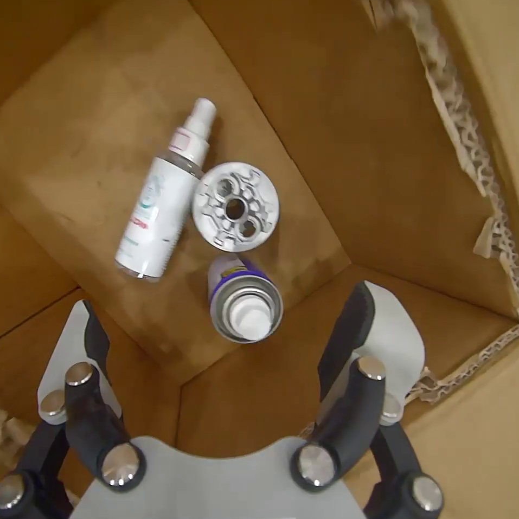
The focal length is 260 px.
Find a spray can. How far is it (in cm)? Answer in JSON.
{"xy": [247, 307], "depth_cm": 17.0}
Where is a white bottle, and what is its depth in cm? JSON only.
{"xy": [158, 219], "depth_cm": 21.7}
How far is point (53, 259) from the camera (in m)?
0.235
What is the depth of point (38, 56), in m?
0.183
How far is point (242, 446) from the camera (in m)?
0.177
